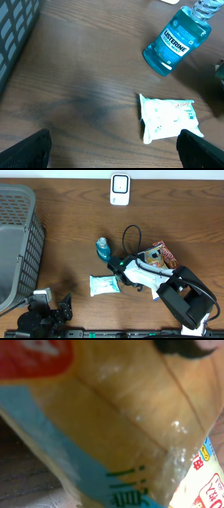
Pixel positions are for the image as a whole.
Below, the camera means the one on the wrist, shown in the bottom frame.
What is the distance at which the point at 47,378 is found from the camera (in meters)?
0.07

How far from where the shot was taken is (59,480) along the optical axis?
9.0 cm

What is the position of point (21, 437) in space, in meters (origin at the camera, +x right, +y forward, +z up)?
(-0.042, 0.076, -0.006)

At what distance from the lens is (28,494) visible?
82 millimetres

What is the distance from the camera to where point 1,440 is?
2.81 inches

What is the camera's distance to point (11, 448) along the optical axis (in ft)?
0.24

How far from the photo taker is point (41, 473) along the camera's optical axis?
84 mm

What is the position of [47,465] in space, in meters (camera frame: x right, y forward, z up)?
(-0.033, 0.084, -0.022)

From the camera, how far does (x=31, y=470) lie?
0.08 metres

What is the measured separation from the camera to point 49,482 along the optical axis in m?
0.09
